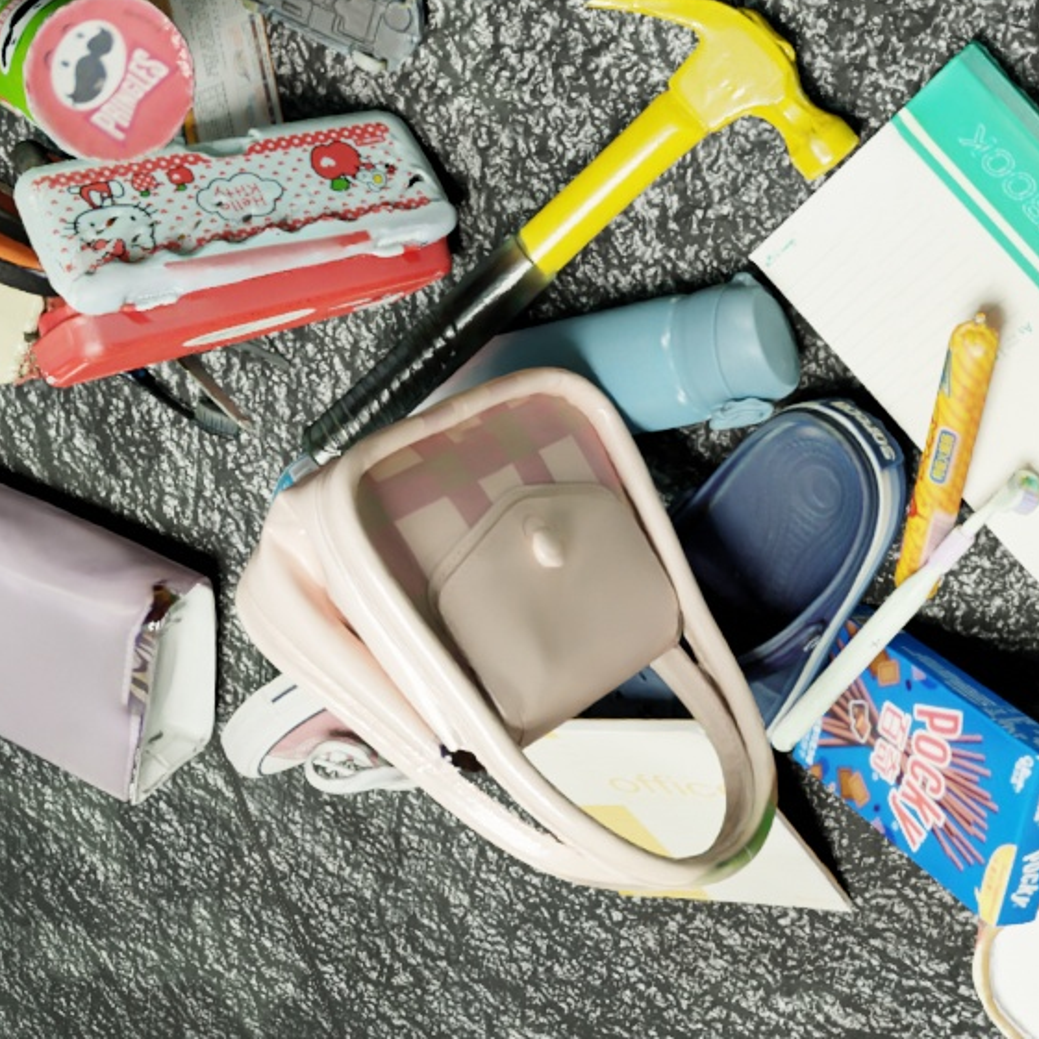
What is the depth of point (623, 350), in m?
0.797
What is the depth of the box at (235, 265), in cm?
80.4
